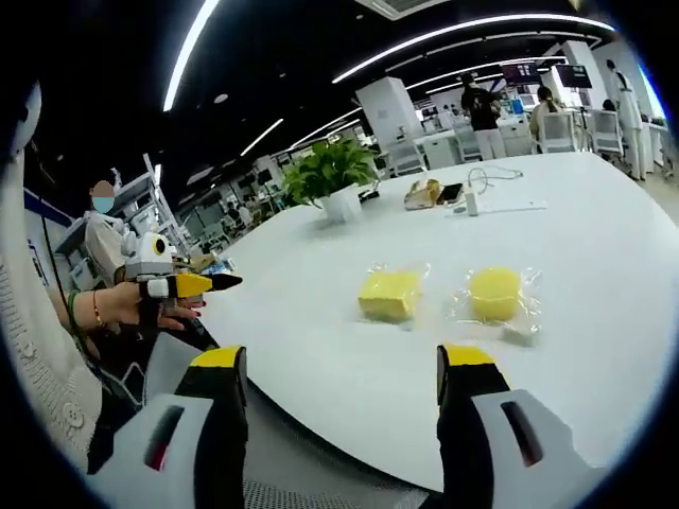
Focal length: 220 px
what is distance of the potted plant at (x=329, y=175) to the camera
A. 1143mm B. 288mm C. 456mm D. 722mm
D.

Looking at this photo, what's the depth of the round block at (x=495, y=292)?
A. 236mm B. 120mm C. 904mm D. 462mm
A.

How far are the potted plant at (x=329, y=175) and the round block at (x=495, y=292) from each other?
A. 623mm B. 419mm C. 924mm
A.

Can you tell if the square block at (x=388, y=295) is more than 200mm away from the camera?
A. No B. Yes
B.

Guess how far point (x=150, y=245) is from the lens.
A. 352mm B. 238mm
B.

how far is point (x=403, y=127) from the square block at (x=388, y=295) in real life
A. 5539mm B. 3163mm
A.

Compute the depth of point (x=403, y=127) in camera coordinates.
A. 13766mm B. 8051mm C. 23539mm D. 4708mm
D.

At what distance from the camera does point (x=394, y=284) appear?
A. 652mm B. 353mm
B.

